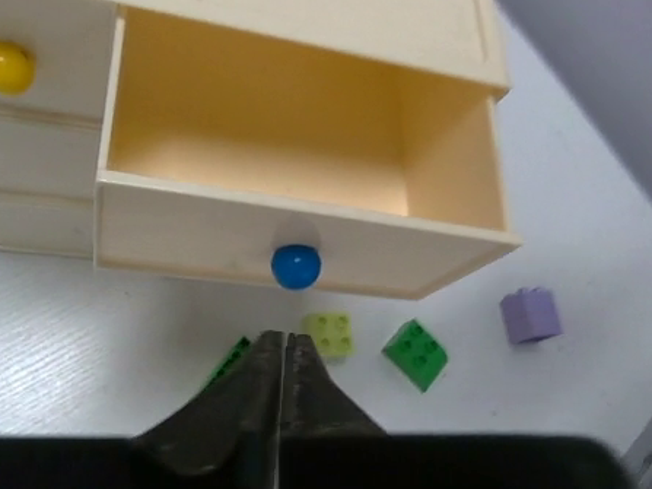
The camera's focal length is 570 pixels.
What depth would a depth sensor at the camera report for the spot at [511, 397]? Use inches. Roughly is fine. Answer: Looking through the camera, the spot at [511, 397] is about 19 inches away.
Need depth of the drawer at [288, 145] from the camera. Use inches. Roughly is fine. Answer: The drawer at [288, 145] sits 11 inches from the camera.
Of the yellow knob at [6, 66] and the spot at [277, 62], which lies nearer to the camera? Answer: Weighing the yellow knob at [6, 66] against the spot at [277, 62] for camera distance, the nearer is the yellow knob at [6, 66].
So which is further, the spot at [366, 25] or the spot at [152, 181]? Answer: Of the spot at [366, 25] and the spot at [152, 181], the one farther from the camera is the spot at [366, 25].
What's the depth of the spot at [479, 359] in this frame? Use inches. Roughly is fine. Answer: In camera coordinates, the spot at [479, 359] has a depth of 19 inches.
